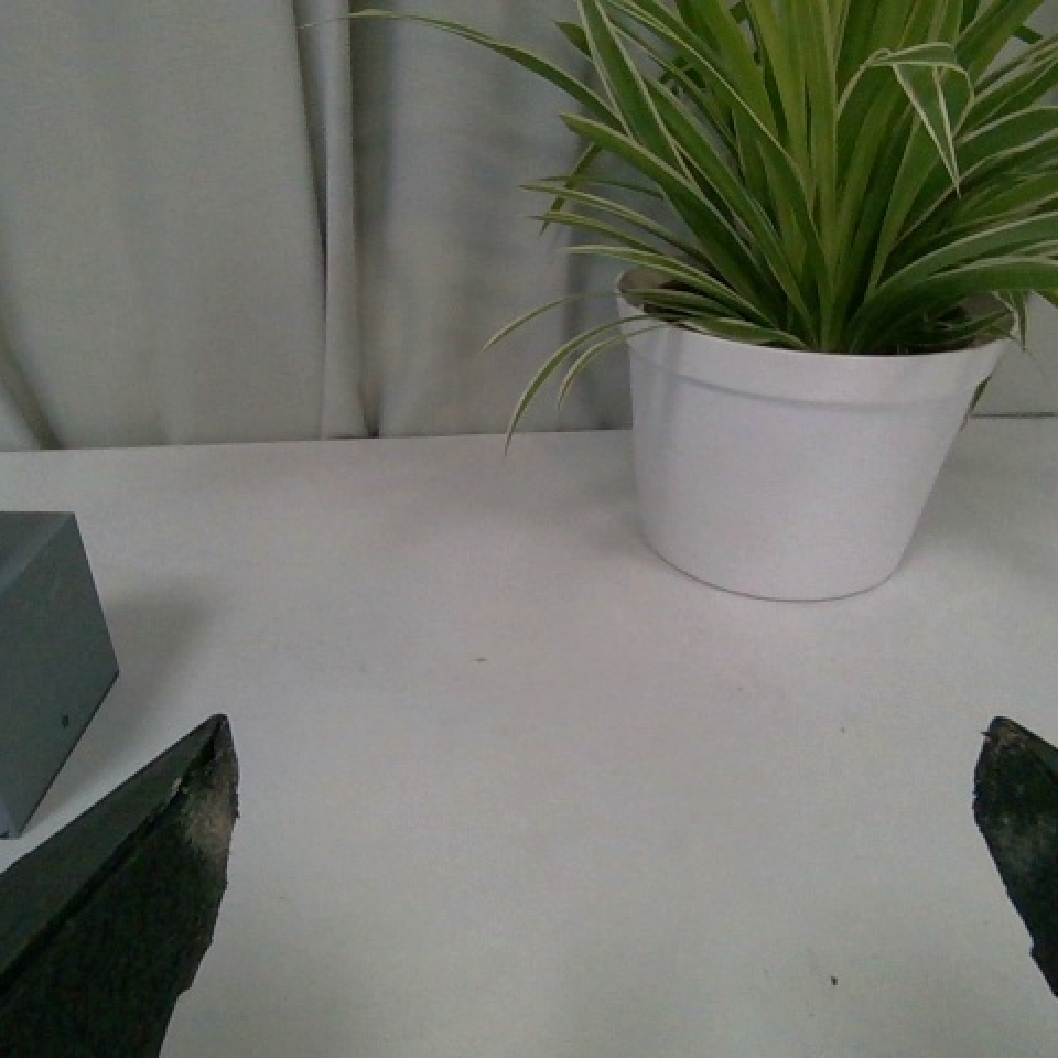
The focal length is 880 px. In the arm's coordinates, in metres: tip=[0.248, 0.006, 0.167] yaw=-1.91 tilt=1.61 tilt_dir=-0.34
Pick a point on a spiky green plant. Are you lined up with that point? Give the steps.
Spiky green plant: at (832, 175)
Going straight down, the gripper lands: below the image
Gap right in the image ≈ 0.120 m
Gap up in the image ≈ 0.309 m
Image right, in the arm's axes = (cos(yaw), sin(yaw)) = (cos(-1.91), sin(-1.91)) = (-0.333, -0.943)
Image up, in the arm's axes = (-sin(yaw), cos(yaw)) = (0.943, -0.333)
Move = gap right * image right + gap up * image up = 0.120 * (-0.333, -0.943) + 0.309 * (0.943, -0.333) = (0.251, -0.216) m
New position = tip + move = (0.248, 0.006) + (0.251, -0.216) = (0.499, -0.210) m
Length of the move = sqrt(0.251^2 + (-0.216)^2) = 0.331 m
Lined up (within 0.02 m)? 0.331 >= 0.02, so no
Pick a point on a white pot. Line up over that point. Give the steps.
White pot: at (787, 463)
Going straight down, the gripper lands: below the image
Gap right in the image ≈ 0.110 m
Gap up in the image ≈ 0.288 m
Image right, in the arm's axes = (cos(yaw), sin(yaw)) = (cos(-1.91), sin(-1.91)) = (-0.333, -0.943)
Image up, in the arm's axes = (-sin(yaw), cos(yaw)) = (0.943, -0.333)
Move = gap right * image right + gap up * image up = 0.110 * (-0.333, -0.943) + 0.288 * (0.943, -0.333) = (0.235, -0.200) m
New position = tip + move = (0.248, 0.006) + (0.235, -0.200) = (0.483, -0.194) m
Length of the move = sqrt(0.235^2 + (-0.200)^2) = 0.309 m
Lined up to begin with (within 0.02 m)? 0.309 >= 0.02, so no
